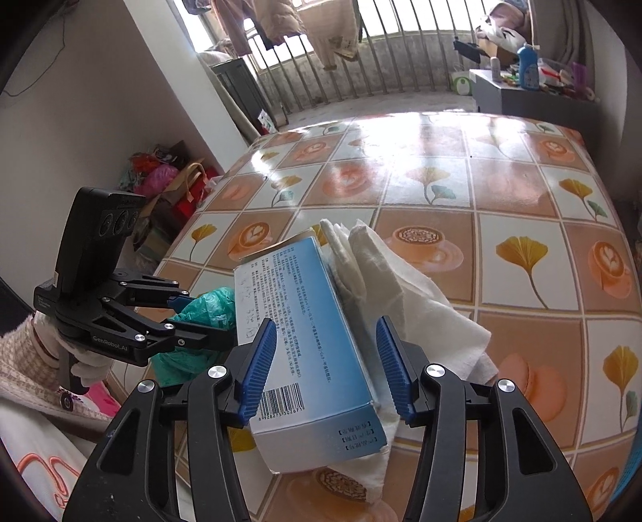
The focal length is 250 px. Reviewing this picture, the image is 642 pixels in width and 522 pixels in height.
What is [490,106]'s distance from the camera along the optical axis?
0.682 metres

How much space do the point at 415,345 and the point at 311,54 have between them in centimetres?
250.4

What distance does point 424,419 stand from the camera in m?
0.063

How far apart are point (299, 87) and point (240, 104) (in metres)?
0.940

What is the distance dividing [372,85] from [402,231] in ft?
7.488

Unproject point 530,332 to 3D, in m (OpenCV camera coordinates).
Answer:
(0.133, 0.045, 0.120)

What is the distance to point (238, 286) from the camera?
0.173 metres

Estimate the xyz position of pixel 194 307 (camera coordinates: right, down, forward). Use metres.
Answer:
(-0.104, 0.033, 0.168)

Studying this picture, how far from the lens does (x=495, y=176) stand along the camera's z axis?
21.1 centimetres

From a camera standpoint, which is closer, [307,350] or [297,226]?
[307,350]

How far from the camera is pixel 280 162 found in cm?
38.0

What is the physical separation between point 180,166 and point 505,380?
63.27 inches

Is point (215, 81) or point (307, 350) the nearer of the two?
point (307, 350)

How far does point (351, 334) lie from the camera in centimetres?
13.0

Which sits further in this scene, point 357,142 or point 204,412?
point 357,142

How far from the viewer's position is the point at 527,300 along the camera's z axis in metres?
0.132

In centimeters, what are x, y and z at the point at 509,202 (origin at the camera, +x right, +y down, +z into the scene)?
(17.2, -5.9, 18.5)

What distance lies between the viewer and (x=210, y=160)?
1.237 meters

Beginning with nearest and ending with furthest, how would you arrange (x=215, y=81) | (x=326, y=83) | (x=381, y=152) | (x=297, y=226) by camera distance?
(x=297, y=226) < (x=381, y=152) < (x=215, y=81) < (x=326, y=83)

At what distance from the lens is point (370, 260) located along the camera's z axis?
14.6 cm

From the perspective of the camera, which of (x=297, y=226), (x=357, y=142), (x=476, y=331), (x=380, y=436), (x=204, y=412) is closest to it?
(x=204, y=412)

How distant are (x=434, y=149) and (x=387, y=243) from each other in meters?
0.168

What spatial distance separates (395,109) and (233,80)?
1.199 m
